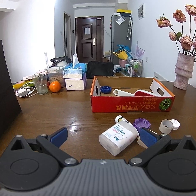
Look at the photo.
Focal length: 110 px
I need to know: is the blue lid at (105, 89) over 300 mm from the camera? Reply YES or NO.
YES
Work out how far the surface at (179, 117) is from the camera's viewpoint.
Roughly 365 mm
The charger at (22, 92) and the red cardboard box at (132, 105): distance?
Roughly 575 mm
